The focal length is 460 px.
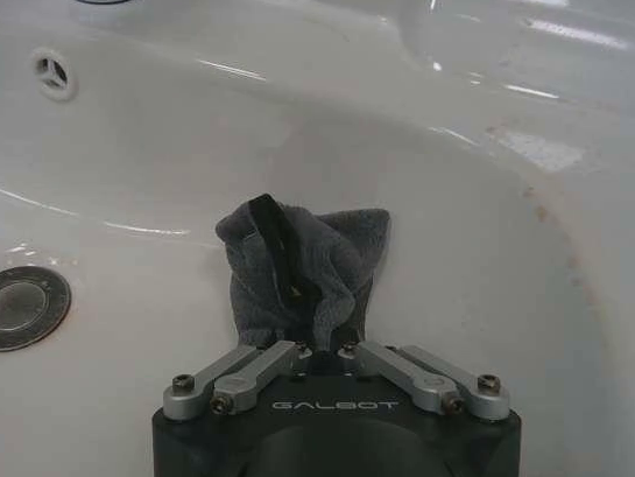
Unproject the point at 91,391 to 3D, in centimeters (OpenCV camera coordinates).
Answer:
(-11.5, 7.8, 22.6)

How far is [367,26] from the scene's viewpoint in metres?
0.24

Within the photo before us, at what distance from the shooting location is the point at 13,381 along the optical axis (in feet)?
0.74

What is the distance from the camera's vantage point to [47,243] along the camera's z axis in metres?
0.27

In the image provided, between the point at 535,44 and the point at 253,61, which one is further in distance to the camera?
the point at 535,44

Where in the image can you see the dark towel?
(303, 262)

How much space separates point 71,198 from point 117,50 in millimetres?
103

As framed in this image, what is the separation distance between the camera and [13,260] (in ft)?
0.87

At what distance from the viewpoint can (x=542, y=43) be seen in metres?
0.25

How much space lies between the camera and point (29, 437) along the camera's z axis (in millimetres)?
210

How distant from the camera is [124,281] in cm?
26.2

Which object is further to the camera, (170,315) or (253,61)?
(170,315)

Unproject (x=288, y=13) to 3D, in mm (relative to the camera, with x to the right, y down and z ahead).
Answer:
(-16, -123, 245)

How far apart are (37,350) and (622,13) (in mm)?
359

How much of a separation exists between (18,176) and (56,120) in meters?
0.05

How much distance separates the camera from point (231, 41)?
0.765 ft

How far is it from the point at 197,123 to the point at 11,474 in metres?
0.19
